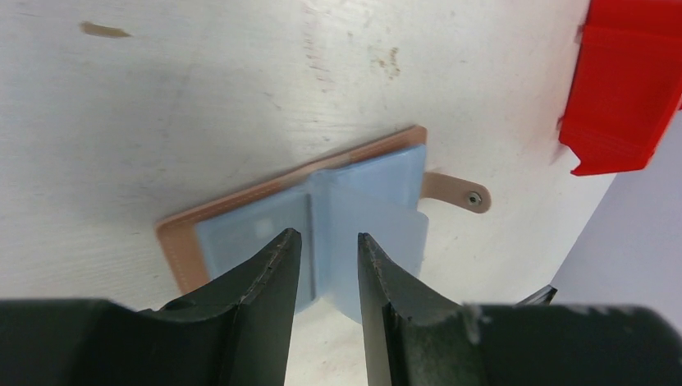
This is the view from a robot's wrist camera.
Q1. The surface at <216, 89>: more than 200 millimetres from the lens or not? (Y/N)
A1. N

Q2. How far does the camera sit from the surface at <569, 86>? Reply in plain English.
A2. Seen from the camera, the surface at <569, 86> lies at a depth of 323 millimetres.

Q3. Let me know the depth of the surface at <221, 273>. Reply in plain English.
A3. As far as I can tell, the surface at <221, 273> is 171 millimetres from the camera.

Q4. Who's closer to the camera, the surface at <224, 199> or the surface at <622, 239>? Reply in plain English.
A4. Measured from the camera, the closer of the surface at <224, 199> and the surface at <622, 239> is the surface at <224, 199>.

